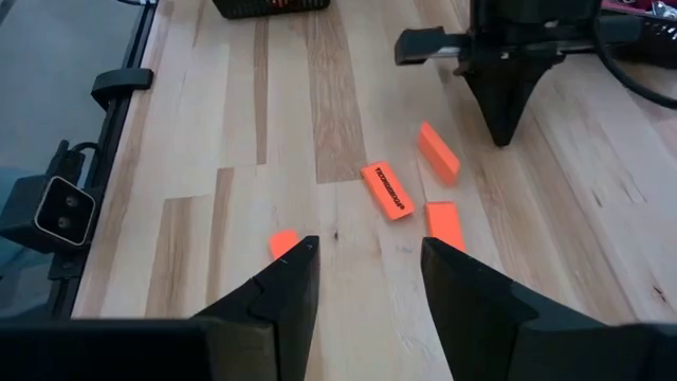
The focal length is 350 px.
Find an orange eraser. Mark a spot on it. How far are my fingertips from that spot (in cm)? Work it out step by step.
Where the fingertips would meet: at (373, 251), depth ~ 10.9 cm
Orange eraser: at (384, 184), depth ~ 27.9 cm
Forward = object depth - fingertip depth = 27.9 - 10.9 = 17.0 cm
Right of the fingertips ~ 2.6 cm
Down from the fingertips ~ -2.5 cm
Total distance = sqrt(forward**2 + right**2 + down**2) = sqrt(17.0**2 + 2.6**2 + (-2.5)**2) = 17.4 cm
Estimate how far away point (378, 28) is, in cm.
39.4
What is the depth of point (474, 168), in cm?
29.7
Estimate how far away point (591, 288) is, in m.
0.244
